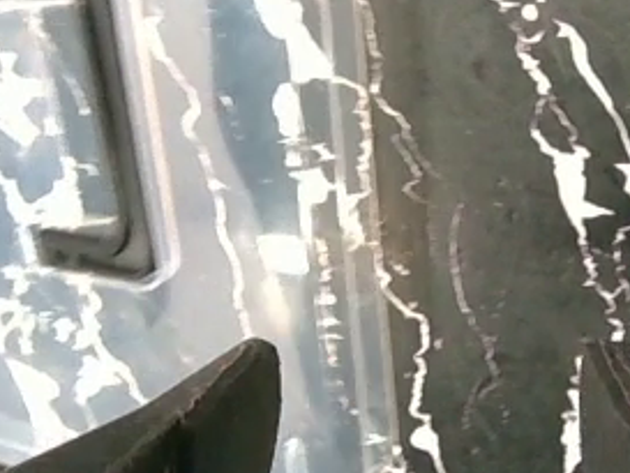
Q: How far away from the viewer does the spot at <8, 234> sit?
A: 287 mm
Q: How far is the spot at <215, 40> to the spot at <139, 349>?
A: 98 mm
Q: What is the direct line distance between the spot at <93, 407> and the spot at <45, 241>?
A: 54 mm
Q: Who's farther from the camera here, the spot at <45, 241> or the spot at <215, 40>?
A: The spot at <45, 241>
Q: Report the depth value at the spot at <93, 407>.
A: 294 mm
Q: Let me check the distance from the spot at <8, 234> to the spot at <204, 252>.
A: 74 mm
Q: From this vantage point, how far off is the spot at <139, 349>?
A: 273 mm
Q: Camera distance of the spot at <204, 252>?
A: 245 mm
